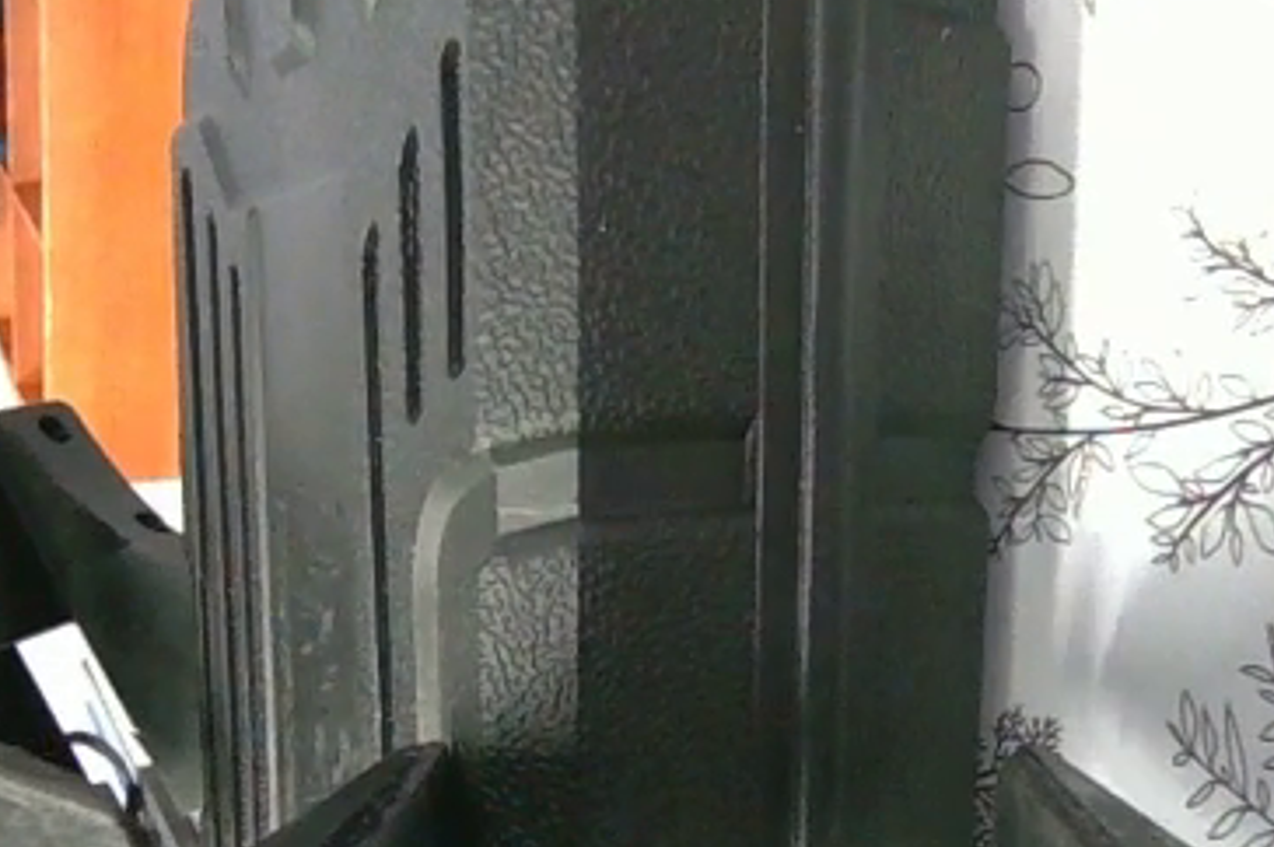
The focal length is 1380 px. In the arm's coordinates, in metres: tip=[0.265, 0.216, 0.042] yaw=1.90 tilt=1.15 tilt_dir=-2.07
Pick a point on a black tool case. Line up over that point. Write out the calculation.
Black tool case: at (596, 124)
Spot straight below the gripper: (723, 774)
Error right in the image: about 0.004 m
Error up in the image: about 0.065 m
Image right, in the arm's axes = (cos(yaw), sin(yaw)) = (cos(1.90), sin(1.90)) = (-0.323, 0.946)
Image up, in the arm's axes = (-sin(yaw), cos(yaw)) = (-0.946, -0.323)
Move = error right * image right + error up * image up = 0.004 * (-0.323, 0.946) + 0.065 * (-0.946, -0.323) = (-0.063, -0.017) m
Target = tip + move = (0.265, 0.216) + (-0.063, -0.017) = (0.202, 0.199) m
Length of the move = sqrt((-0.063)^2 + (-0.017)^2) = 0.065 m
Lined up already (within 0.02 m)? 0.065 >= 0.02, so no
